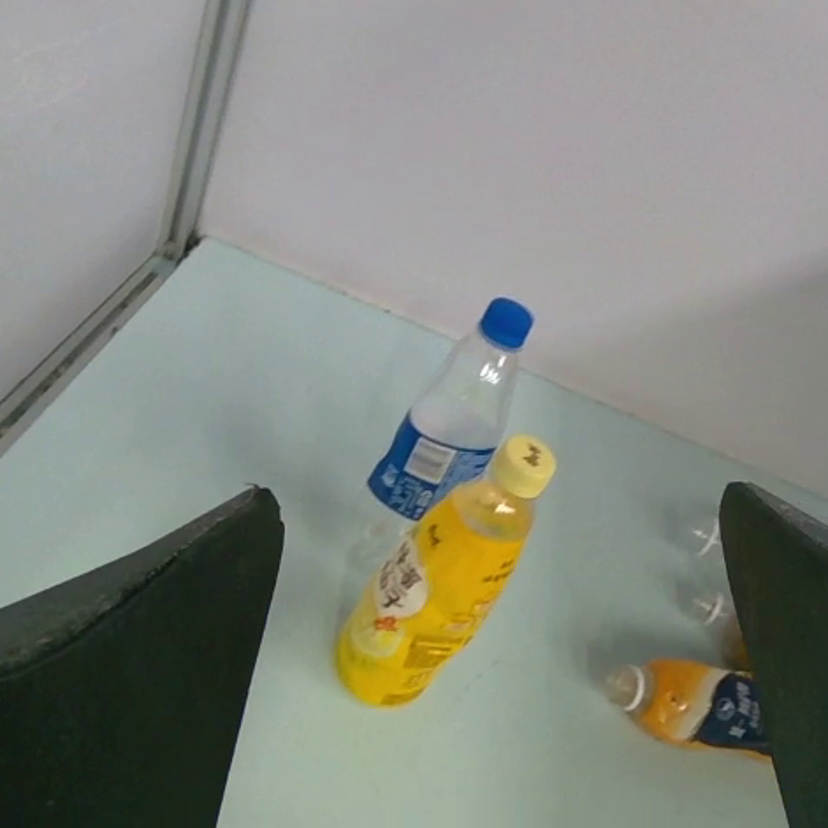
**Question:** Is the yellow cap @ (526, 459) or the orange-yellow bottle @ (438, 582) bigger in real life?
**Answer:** orange-yellow bottle

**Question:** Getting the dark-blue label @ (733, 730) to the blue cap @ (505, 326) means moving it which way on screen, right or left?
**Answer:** left

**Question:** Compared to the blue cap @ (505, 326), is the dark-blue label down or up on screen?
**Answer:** down

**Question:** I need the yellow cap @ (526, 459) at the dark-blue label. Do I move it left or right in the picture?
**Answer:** right

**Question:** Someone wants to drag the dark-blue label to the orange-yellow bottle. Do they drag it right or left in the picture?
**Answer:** left

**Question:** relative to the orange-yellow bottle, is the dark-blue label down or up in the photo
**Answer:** down

